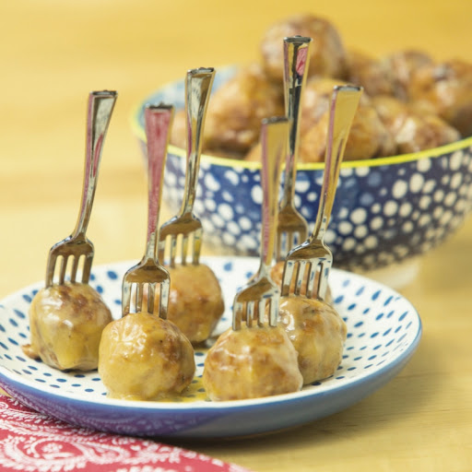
From where the camera sits, does the silver fork near (292, 100) lie nearer than the point at (441, 195)?
(A) No
(B) Yes
B
Range to the point at (455, 340)?
(A) 165.7 cm
(B) 99.3 cm
(C) 276.5 cm
(D) 59.5 cm
D
Tell me the distance from the viewpoint to the point at (335, 331).
(A) 93.6 cm
(B) 171.9 cm
(C) 51.0 cm
C
